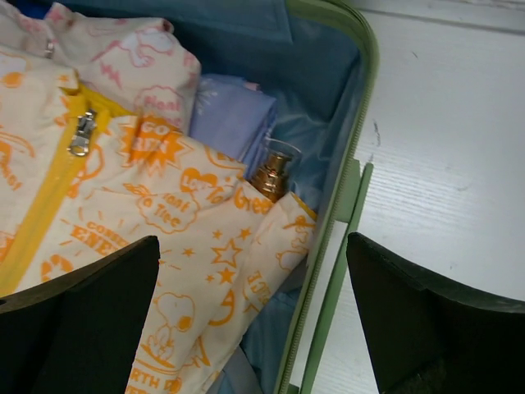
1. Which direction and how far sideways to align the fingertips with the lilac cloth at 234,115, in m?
0.020 m to the left
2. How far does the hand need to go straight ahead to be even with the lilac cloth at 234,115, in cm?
around 15.4 cm
